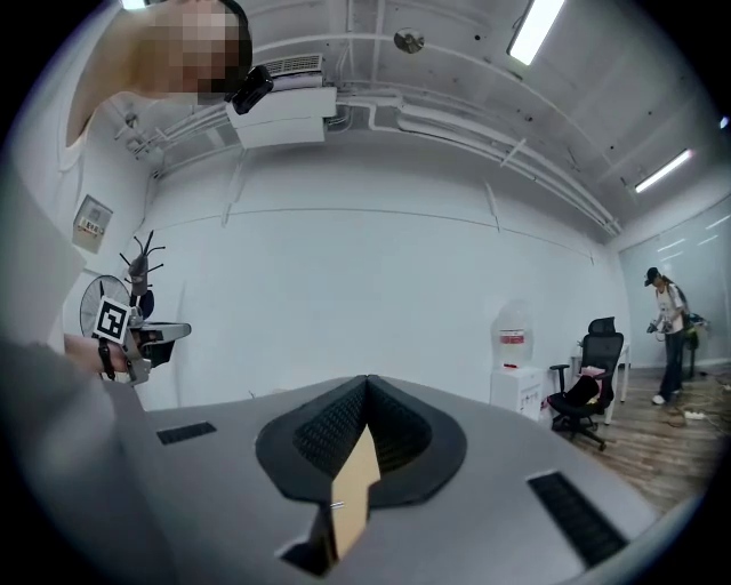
I'd like the distance from the camera to pixel (378, 320).
A: 2.60 meters B: 1.19 meters
=> B
In the actual world, pixel (440, 200) is how far from pixel (449, 250)?
A: 0.55 meters B: 0.38 meters
=> A
Compared with pixel (310, 329), is pixel (440, 200) farther from the camera?
A: No B: Yes
=> B
hey which is further back, pixel (337, 161) or pixel (394, 357)
A: pixel (337, 161) B: pixel (394, 357)
=> A
Give me the depth of pixel (264, 249).
A: 0.47 meters B: 2.04 meters C: 0.76 meters D: 1.25 meters
=> D
